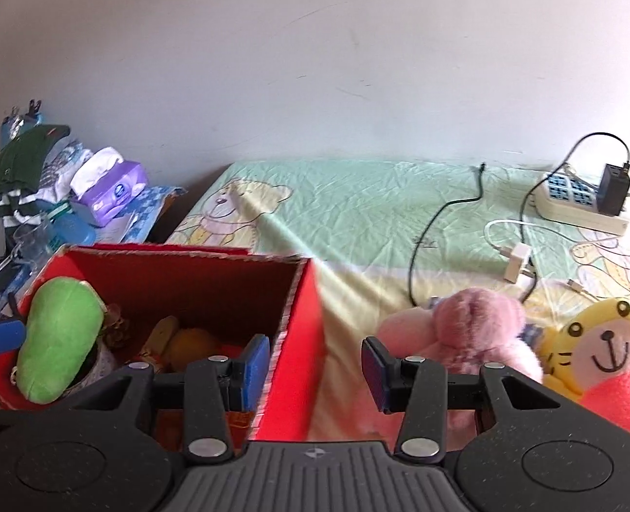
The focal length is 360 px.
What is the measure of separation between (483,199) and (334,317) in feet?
1.021

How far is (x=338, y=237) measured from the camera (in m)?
0.494

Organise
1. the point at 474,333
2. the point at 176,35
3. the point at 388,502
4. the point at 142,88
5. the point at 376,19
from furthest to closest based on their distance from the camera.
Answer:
the point at 142,88
the point at 176,35
the point at 376,19
the point at 474,333
the point at 388,502

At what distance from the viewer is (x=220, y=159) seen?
2.377 ft

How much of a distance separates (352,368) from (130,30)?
0.720m

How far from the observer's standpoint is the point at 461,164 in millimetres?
600

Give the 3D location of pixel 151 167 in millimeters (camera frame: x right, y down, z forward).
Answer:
(-387, -210, 780)

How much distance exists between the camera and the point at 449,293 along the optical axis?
0.392 meters

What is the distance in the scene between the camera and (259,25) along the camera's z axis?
51.6 cm

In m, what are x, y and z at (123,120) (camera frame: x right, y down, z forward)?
(-0.438, -0.308, 0.706)

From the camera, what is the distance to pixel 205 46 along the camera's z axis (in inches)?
21.99

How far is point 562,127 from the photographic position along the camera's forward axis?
1.619 feet

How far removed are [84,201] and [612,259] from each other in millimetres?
894

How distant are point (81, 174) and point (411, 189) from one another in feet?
2.012

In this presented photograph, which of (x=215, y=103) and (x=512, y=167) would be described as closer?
(x=512, y=167)

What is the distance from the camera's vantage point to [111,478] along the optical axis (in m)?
0.043

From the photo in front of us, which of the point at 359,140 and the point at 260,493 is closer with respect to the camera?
the point at 260,493

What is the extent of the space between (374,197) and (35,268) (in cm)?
63.5

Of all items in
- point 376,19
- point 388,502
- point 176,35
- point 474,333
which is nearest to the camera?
point 388,502

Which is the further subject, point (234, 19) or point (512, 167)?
point (512, 167)

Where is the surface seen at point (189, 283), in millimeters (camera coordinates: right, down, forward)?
(-116, 25, 320)

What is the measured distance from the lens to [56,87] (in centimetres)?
66.9

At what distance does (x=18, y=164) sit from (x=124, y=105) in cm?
27.2
